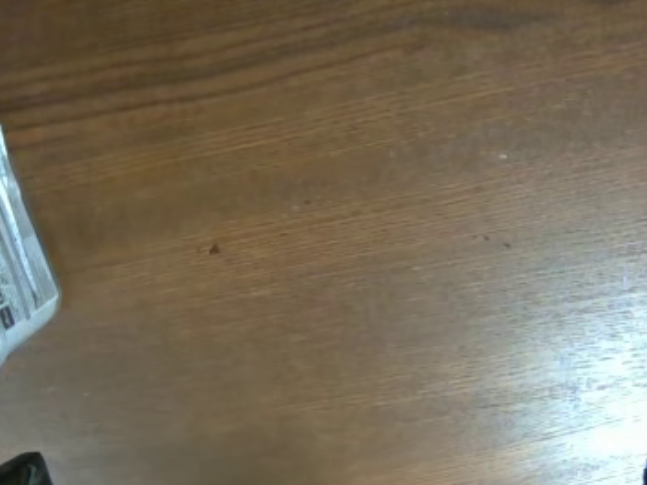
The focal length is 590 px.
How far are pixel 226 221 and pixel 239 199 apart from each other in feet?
0.044

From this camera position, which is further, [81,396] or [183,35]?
[81,396]

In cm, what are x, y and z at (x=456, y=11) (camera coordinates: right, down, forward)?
(6.3, -10.9, 28.4)

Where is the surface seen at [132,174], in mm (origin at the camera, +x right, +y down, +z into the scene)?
(-98, -35, 306)

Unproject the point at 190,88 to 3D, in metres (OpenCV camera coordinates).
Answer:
(-0.066, -0.076, 0.296)

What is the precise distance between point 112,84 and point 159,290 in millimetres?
108

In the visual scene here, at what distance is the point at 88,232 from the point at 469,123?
204mm

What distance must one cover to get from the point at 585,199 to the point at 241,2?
0.196 meters

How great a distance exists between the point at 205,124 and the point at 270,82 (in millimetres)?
39

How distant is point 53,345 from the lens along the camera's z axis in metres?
0.328

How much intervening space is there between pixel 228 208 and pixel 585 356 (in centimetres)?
20.9

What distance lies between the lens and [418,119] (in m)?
0.296

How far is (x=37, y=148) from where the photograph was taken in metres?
0.305

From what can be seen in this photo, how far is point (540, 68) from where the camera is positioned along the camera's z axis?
289 mm

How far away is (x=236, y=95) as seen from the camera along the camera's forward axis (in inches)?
11.65

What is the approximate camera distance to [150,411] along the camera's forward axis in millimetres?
335

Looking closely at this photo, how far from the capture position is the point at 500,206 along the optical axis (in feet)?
0.995

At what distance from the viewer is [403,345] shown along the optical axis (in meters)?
0.321

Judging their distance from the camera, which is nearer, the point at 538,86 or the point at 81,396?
the point at 538,86

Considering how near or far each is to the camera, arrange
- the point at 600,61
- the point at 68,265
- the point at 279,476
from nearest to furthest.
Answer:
the point at 600,61 → the point at 68,265 → the point at 279,476

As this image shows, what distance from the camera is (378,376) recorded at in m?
0.326

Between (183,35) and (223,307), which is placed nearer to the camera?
(183,35)

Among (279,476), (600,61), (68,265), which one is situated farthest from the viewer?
(279,476)
